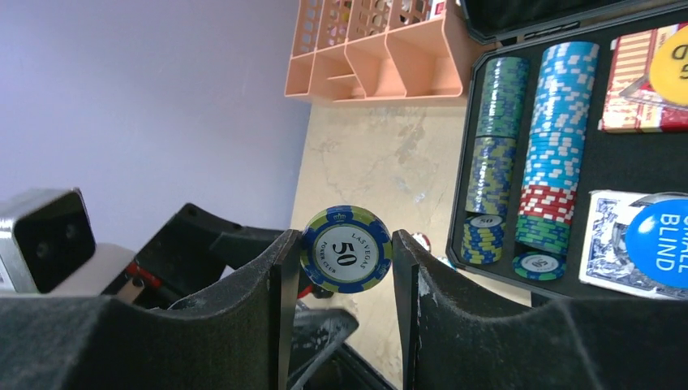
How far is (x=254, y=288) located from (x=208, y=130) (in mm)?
620

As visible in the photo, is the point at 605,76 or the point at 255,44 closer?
the point at 605,76

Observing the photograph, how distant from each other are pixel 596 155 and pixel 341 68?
38.7cm

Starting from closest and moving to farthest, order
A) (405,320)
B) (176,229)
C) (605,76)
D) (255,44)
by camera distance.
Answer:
(405,320)
(176,229)
(605,76)
(255,44)

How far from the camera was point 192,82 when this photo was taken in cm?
60.9

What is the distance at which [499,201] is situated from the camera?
30.1cm

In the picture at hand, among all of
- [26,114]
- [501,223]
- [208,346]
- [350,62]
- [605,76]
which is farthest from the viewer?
[26,114]

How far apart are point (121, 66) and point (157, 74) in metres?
0.05

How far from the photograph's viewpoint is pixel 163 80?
583 mm

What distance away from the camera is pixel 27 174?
0.51m

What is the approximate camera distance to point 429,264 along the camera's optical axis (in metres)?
0.10

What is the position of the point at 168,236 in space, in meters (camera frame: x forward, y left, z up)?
(0.224, 0.116, -0.022)

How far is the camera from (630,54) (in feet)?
0.76

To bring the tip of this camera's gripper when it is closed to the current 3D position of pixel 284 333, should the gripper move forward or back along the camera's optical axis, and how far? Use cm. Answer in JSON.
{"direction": "back", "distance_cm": 4.5}

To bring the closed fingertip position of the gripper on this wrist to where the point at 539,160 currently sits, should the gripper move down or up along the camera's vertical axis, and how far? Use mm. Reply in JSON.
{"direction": "up", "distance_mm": 46}

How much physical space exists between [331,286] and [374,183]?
1.242 ft

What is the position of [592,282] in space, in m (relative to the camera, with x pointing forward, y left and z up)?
(0.242, -0.168, -0.056)

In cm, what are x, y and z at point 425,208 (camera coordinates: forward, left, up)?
(44.1, -9.4, -0.9)

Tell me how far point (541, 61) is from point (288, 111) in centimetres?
51.7

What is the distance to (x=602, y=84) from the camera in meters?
0.25

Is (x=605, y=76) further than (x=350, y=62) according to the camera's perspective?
No

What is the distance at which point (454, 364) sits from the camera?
6.1cm

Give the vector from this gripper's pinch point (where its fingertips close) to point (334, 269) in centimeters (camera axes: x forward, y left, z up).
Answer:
(0.1, 0.5, -1.4)

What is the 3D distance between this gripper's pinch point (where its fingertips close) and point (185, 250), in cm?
13.0

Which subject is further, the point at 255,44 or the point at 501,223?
the point at 255,44

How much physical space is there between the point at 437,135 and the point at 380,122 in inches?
4.49

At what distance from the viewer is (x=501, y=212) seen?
0.988ft
